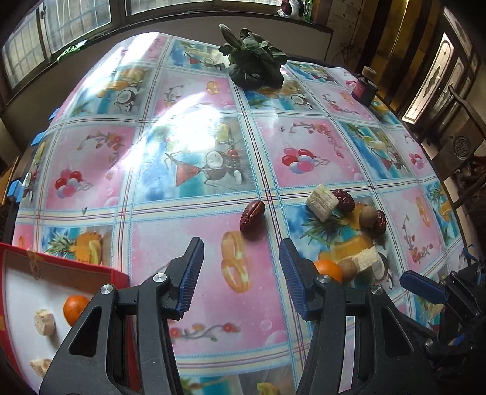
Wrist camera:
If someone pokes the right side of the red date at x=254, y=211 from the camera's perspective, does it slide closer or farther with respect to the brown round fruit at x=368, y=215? Farther
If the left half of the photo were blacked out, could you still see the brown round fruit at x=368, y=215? Yes
